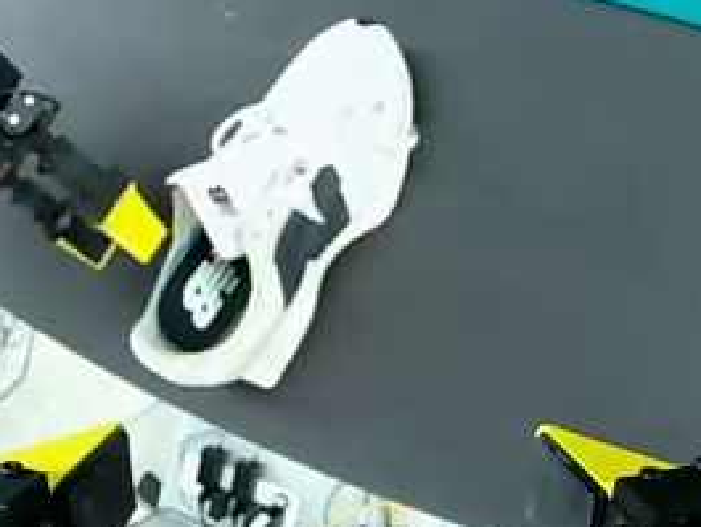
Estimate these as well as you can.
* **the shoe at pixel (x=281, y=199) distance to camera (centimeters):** 34.1
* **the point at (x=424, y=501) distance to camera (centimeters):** 38.7
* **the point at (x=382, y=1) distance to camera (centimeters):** 43.2
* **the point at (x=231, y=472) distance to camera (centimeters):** 109.6
